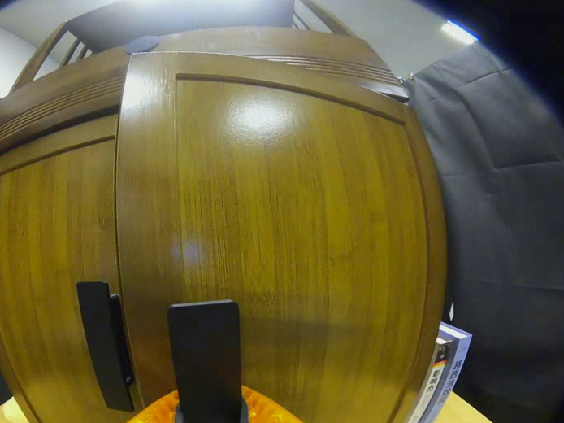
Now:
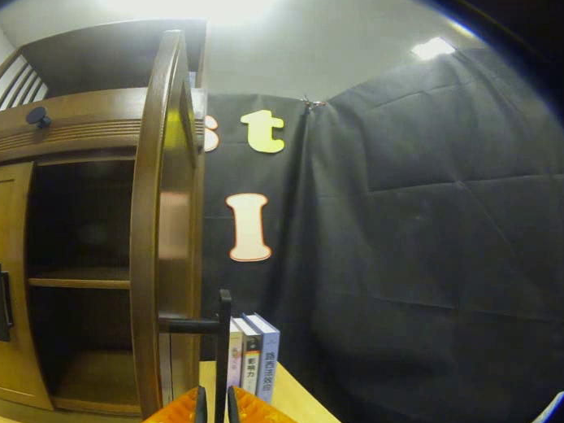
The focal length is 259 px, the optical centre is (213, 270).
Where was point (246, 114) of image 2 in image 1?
hidden
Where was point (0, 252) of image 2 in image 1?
[102, 257]
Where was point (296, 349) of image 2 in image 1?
hidden
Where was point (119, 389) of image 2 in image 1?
out of view
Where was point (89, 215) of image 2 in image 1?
hidden
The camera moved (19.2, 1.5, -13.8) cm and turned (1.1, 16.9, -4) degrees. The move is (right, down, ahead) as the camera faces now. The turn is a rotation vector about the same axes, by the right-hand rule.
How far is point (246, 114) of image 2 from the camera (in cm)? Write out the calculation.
Match in image 1: hidden, so can't triangulate
Estimated depth ~ 103.7 cm
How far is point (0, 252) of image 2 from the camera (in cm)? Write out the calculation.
Match in image 1: (102, 257)
Lens distortion: too large to triangulate
Estimated depth ~ 32.8 cm
